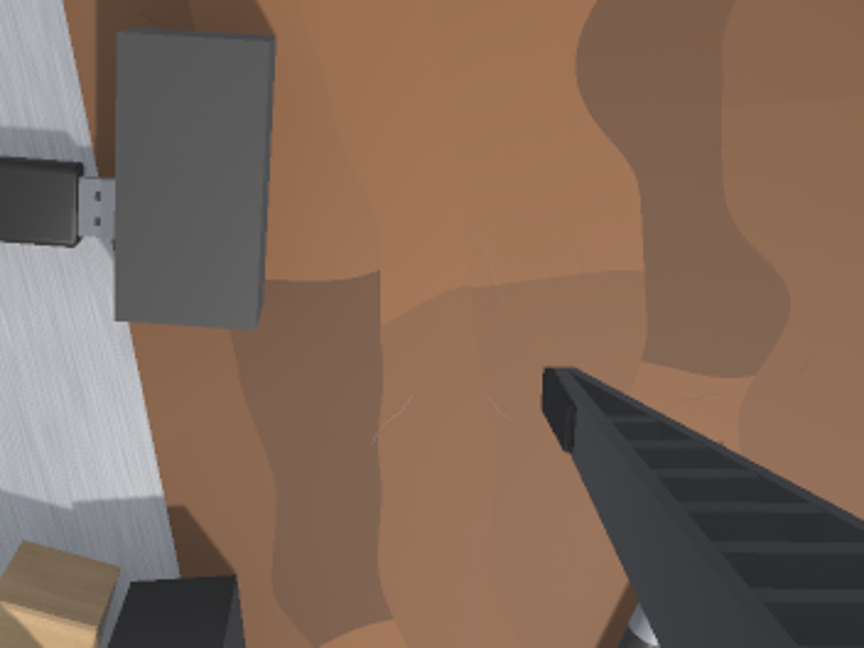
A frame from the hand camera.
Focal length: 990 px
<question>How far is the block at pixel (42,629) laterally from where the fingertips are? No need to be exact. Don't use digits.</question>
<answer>Six centimetres left</answer>
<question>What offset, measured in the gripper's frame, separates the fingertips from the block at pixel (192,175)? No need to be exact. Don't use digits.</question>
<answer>Two centimetres left, two centimetres up and seven centimetres forward</answer>
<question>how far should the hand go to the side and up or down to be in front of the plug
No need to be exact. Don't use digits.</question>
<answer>Six centimetres left and one centimetre up</answer>
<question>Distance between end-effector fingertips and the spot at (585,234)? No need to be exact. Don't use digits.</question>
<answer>Eleven centimetres</answer>
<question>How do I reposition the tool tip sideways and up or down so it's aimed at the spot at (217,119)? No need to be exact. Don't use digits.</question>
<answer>One centimetre left and three centimetres up</answer>
